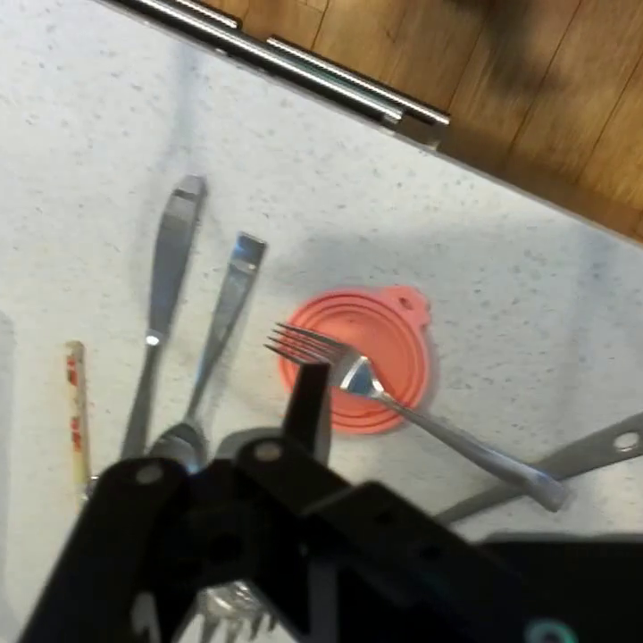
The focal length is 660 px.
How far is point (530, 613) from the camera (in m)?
0.07
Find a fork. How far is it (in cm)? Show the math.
Position in the image: (304, 346)
Edge pixels: (276, 328), (566, 495)
Apparent size = sqrt((566 - 276)^2 + (495 - 328)^2) = 335 px
True size ≈ 20.2 cm
Distance = focal length * true size / apparent size = 660 * 20.2 / 335 = 39.8 cm
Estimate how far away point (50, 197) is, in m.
0.40
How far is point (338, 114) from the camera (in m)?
0.36
